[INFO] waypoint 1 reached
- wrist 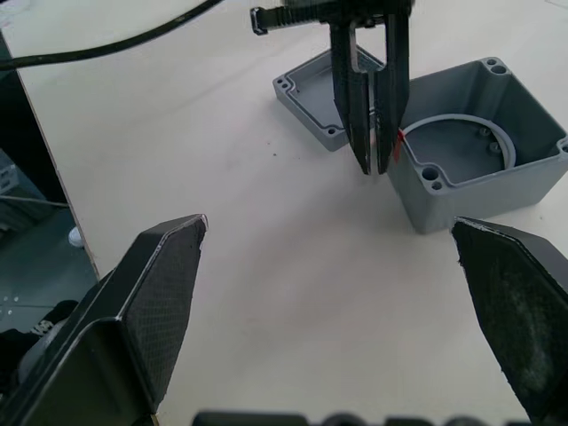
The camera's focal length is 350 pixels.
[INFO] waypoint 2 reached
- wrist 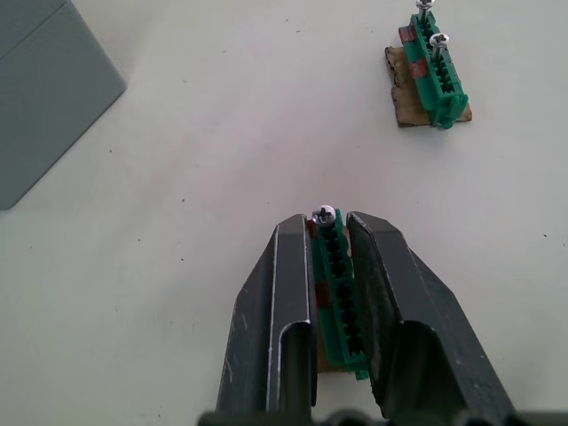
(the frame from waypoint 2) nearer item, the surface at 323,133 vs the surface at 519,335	the surface at 519,335
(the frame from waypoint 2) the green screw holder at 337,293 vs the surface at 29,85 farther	the surface at 29,85
